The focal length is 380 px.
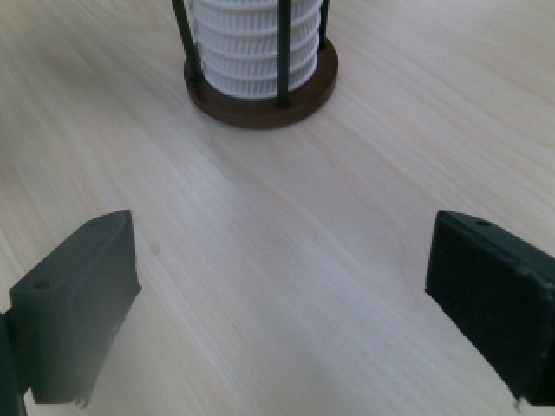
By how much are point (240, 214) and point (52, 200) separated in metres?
0.115

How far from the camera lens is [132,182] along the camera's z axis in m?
0.225

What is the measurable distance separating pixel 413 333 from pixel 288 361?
6.0 centimetres

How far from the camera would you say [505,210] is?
0.709 ft

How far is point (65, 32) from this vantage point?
30.4 cm

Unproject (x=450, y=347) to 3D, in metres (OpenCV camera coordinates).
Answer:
(0.079, 0.065, 0.180)

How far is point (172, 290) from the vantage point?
0.191 metres

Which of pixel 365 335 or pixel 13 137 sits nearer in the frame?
pixel 365 335

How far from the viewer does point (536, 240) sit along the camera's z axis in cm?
20.8

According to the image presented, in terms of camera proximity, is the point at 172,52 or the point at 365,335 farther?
the point at 172,52

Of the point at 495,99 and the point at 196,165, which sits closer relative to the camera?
the point at 196,165

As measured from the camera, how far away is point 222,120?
0.245 m

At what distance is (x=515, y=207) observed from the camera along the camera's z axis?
217 millimetres

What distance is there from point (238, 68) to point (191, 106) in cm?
5.0

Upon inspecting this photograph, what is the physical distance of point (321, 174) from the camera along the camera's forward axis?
0.228 meters

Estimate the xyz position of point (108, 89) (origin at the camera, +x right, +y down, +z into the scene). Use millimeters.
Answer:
(-124, -87, 266)

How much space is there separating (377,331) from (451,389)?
0.124ft

